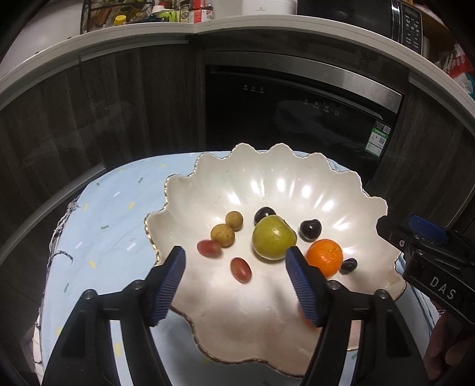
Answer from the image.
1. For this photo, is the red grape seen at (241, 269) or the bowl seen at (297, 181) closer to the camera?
red grape
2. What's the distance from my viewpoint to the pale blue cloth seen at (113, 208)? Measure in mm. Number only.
246
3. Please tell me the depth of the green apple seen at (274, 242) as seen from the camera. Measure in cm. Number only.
17.5
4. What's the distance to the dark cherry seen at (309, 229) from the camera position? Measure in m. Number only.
0.208
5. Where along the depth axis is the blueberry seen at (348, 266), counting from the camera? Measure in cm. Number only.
17.2
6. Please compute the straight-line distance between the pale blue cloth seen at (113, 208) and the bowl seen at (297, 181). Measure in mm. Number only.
294
